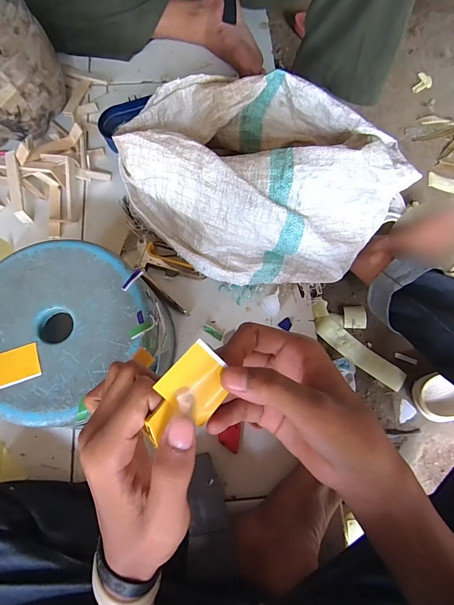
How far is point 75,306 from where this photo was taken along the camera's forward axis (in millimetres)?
424

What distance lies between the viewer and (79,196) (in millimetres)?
649

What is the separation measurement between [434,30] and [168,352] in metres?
1.258

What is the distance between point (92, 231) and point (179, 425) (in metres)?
0.518

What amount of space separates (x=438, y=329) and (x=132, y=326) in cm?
44.0

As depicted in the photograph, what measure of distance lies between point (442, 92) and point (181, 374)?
116.0 centimetres

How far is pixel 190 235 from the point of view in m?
0.540

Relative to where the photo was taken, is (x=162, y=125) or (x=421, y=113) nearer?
(x=162, y=125)

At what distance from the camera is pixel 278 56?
91.3 cm

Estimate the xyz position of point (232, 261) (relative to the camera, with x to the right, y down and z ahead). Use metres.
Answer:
(0.009, -0.066, 0.552)

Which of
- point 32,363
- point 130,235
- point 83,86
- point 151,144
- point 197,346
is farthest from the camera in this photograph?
point 83,86

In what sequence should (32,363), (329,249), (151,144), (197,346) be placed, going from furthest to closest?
(329,249)
(151,144)
(32,363)
(197,346)

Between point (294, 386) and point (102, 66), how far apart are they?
2.690ft

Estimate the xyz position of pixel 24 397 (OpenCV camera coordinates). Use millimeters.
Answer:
(-230, 107, 389)

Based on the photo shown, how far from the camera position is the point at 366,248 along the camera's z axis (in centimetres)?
63.7

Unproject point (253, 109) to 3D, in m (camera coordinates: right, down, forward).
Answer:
(0.046, -0.342, 0.607)

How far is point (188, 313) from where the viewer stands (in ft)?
1.913

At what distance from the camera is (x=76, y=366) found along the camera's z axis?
1.319 feet

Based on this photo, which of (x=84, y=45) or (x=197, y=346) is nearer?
(x=197, y=346)

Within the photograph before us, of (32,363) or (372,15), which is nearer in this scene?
(32,363)

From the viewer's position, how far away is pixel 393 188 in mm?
538

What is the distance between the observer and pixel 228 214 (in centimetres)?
48.6

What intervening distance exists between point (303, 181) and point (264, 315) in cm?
22.4
